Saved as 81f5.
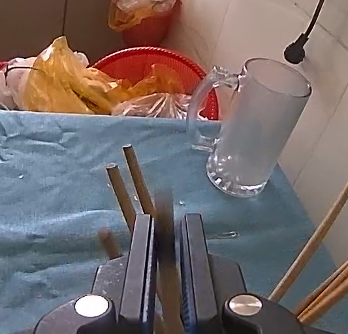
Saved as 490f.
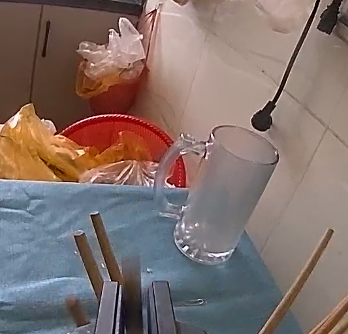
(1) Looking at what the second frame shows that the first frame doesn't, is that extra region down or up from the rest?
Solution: up
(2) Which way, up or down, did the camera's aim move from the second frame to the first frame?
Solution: down
